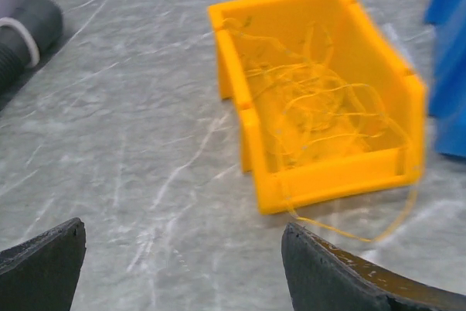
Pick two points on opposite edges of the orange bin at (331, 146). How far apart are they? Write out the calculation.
True size ≈ 12.4 cm
Opposite edges: (236, 110), (414, 72)
Size in pixels = √((414 − 236)² + (110 − 72)²) = 182 px
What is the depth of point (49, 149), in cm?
32.8
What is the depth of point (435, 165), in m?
0.272
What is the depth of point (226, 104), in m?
0.332
